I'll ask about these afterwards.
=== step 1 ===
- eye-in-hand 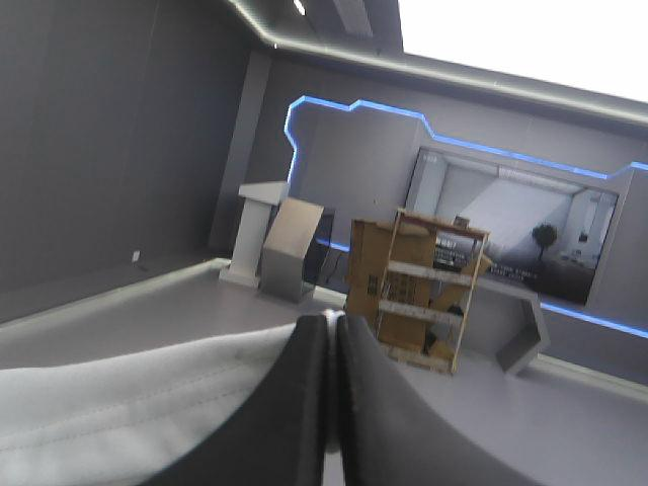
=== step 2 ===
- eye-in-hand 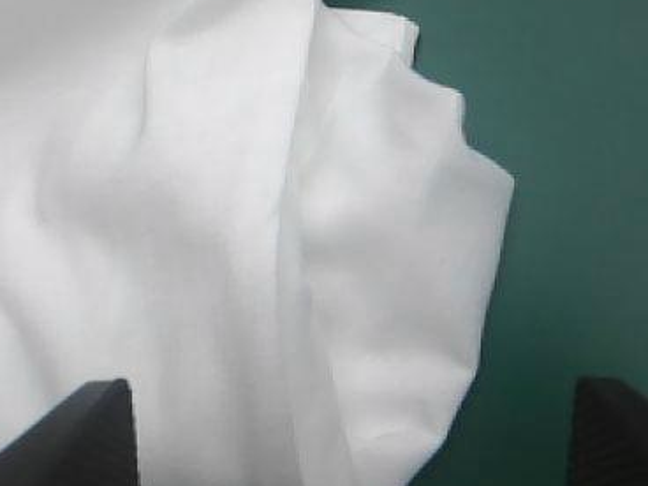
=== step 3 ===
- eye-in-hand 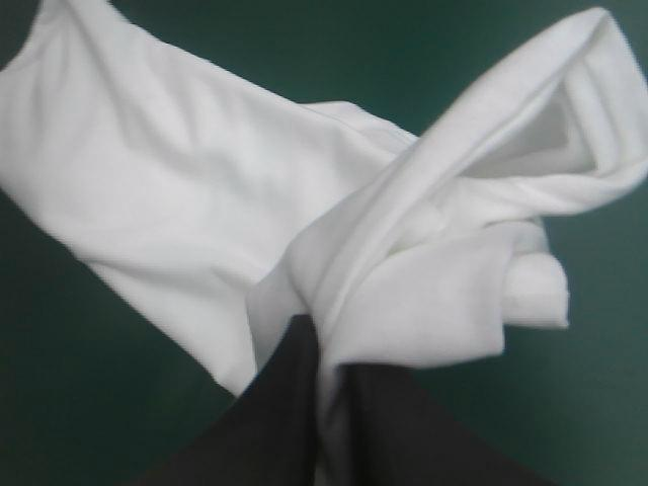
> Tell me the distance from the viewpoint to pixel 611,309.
22.0 cm
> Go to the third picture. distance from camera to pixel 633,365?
21.0 cm
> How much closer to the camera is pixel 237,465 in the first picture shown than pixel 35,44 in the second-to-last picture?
14.3 cm
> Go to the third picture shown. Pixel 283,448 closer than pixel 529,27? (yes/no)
yes
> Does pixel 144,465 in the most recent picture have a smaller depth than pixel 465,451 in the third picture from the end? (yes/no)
no
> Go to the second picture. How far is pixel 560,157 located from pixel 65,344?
12.8 cm
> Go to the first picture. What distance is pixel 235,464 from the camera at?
6.3 cm
